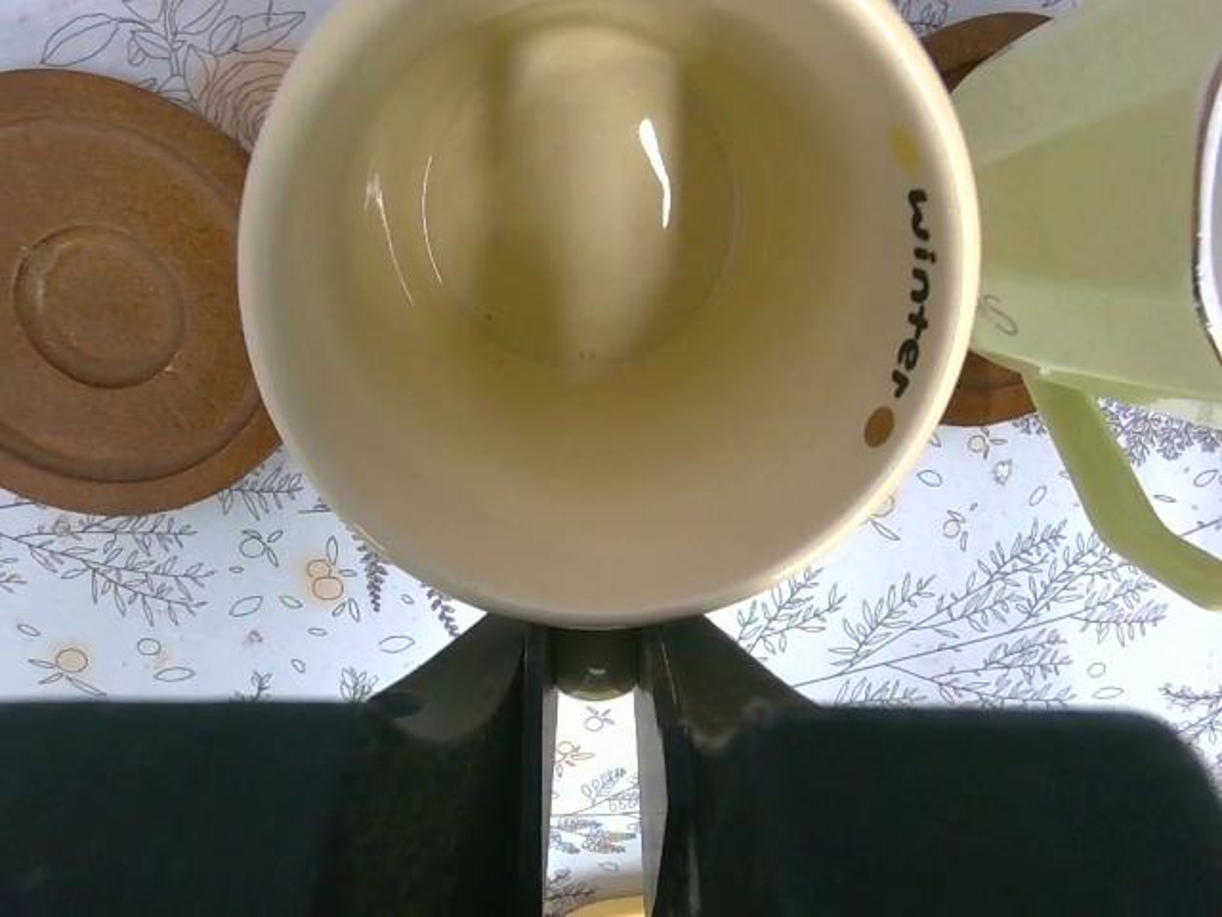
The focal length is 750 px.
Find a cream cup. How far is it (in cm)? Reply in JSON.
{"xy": [611, 287], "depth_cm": 13.4}
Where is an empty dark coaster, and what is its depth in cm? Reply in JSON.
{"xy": [115, 316], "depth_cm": 19.1}
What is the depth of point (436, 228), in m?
0.125
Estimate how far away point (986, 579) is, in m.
0.244
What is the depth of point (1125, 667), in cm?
25.9
